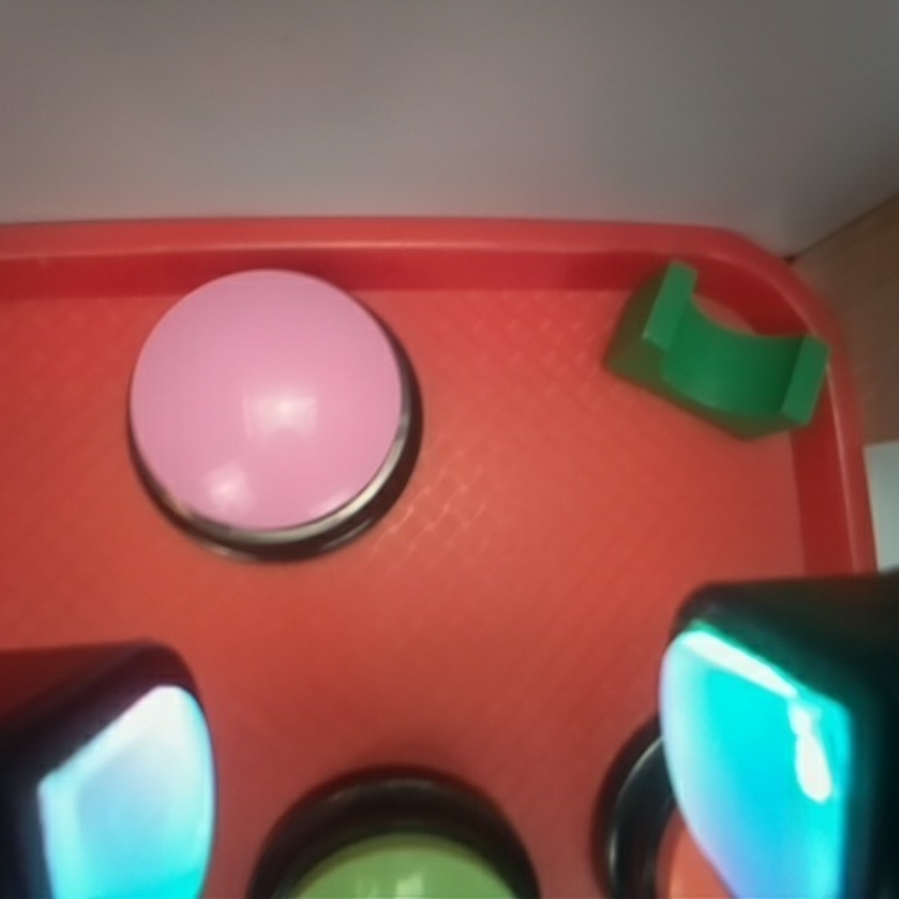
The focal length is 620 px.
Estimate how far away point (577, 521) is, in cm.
19.8
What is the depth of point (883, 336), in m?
0.191
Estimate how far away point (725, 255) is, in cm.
19.9
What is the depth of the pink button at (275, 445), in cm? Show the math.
True span ≈ 7.3 cm
Edges: (263, 270), (283, 544)
Span in the image = √((283 - 263)² + (544 - 270)²) = 275 px
Distance = focal length · true span / span in the image = 620 · 7.3 / 275 = 16.5 cm
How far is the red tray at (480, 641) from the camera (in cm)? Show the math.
True span ≈ 16.2 cm
Edges: (371, 764), (374, 222)
Span in the image = √((374 - 371)² + (764 - 222)²) = 542 px
Distance = focal length · true span / span in the image = 620 · 16.2 / 542 = 18.5 cm
